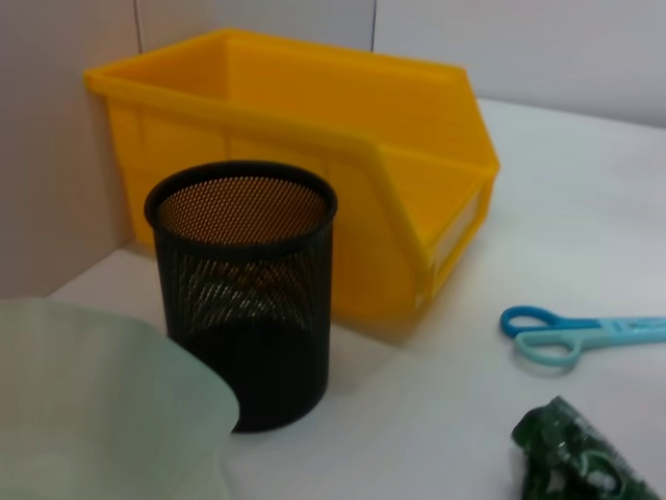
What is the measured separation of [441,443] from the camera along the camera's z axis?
0.295 metres

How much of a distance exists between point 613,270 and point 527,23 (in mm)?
365

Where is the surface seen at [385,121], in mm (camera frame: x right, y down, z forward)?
(41, -90, 436)

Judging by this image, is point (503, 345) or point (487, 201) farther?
point (487, 201)

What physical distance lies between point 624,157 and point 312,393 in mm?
435

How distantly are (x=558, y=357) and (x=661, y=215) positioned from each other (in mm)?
228

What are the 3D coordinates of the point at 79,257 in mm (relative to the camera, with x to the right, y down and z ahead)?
(-154, 3, 400)

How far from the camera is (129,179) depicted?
15.92 inches

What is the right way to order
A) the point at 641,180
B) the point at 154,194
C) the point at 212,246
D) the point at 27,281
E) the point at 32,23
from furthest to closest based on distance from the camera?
the point at 641,180 → the point at 27,281 → the point at 32,23 → the point at 154,194 → the point at 212,246

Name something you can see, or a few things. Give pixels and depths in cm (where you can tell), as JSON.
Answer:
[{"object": "black mesh pen holder", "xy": [245, 293]}, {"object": "blue scissors", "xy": [583, 331], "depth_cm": 35.5}, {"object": "trash can", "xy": [250, 313], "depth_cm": 26.7}]

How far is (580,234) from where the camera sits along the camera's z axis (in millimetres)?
468

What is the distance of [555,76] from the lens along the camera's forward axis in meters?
0.702

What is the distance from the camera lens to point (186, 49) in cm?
42.8

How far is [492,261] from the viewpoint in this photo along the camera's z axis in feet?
1.422

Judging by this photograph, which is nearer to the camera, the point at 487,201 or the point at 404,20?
the point at 487,201

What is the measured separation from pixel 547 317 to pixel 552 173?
230mm

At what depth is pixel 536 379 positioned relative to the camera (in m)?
0.334

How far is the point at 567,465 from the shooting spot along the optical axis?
0.234 m
